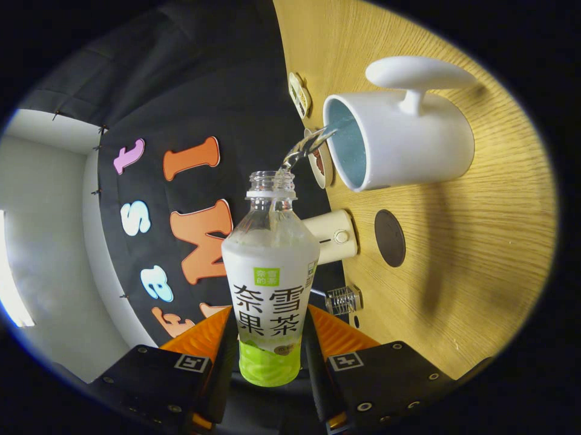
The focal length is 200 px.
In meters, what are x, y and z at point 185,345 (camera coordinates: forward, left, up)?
(0.072, 0.053, -0.078)

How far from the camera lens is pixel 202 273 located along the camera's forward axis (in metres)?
0.755

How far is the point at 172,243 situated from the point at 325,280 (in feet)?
2.247

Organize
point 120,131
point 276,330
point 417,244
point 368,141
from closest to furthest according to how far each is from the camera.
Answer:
1. point 368,141
2. point 276,330
3. point 417,244
4. point 120,131

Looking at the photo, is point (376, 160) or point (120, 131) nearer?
point (376, 160)

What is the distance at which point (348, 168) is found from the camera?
0.123 m

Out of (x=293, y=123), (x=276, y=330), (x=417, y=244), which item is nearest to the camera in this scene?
(x=276, y=330)

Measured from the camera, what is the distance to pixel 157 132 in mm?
770

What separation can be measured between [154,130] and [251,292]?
3.713ft

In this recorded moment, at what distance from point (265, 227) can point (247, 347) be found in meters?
0.099

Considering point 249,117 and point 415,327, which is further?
point 249,117

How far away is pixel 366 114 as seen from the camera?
7.2cm

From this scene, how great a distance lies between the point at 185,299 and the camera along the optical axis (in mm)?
785

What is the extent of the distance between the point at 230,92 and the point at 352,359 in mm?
1039

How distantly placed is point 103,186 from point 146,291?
850 mm

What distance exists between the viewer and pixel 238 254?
0.090 meters

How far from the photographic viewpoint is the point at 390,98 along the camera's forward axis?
0.237 feet

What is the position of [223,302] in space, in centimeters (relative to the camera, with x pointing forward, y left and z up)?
(75.6, 28.8, -42.6)

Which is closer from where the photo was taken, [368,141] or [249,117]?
[368,141]

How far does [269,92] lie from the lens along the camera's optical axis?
70.3cm

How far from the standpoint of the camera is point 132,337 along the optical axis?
3.058ft

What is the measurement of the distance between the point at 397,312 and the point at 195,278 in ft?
2.614

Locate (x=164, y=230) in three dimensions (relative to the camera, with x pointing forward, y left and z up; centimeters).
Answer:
(77.6, 57.5, -6.4)
